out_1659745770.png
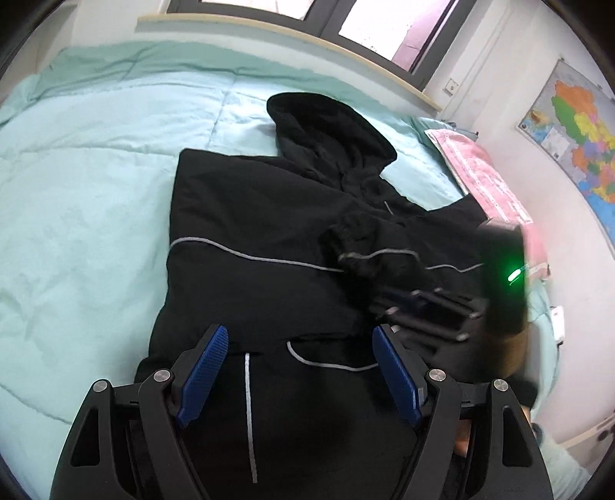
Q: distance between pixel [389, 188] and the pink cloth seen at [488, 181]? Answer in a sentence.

It comes to 60.3 centimeters.

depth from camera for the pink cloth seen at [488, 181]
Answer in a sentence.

The depth is 66.3 centimeters.

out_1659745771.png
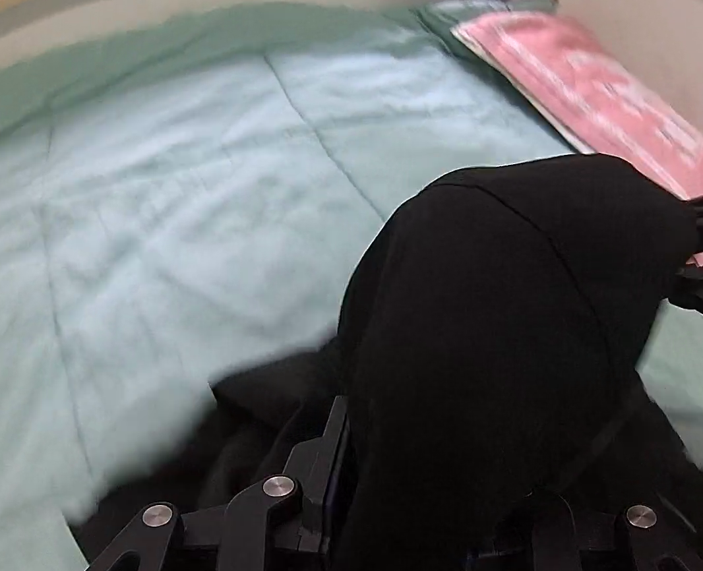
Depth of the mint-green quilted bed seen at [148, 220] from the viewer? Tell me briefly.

Estimated at 37.7 centimeters.

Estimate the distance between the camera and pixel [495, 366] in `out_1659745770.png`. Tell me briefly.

9.5 centimeters.

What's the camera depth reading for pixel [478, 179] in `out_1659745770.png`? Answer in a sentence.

It's roughly 67.5 centimeters from the lens.

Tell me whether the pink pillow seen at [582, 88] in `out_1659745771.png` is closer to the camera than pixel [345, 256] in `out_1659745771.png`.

No.

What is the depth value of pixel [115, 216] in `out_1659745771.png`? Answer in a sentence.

It's 37.1 centimeters away.

